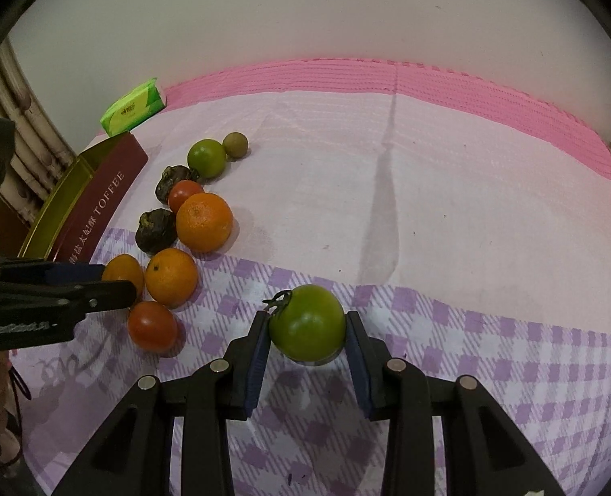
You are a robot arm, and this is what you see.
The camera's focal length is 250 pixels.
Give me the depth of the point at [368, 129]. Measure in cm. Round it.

Around 21 centimetres.

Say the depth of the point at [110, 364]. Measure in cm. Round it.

13 centimetres.

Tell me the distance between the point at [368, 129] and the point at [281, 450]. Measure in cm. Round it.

25 centimetres or so.

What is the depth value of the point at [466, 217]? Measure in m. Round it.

Its depth is about 0.15 metres.

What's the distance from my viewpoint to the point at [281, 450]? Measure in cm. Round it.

I'd say 10 centimetres.

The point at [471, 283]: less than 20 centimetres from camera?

Yes.

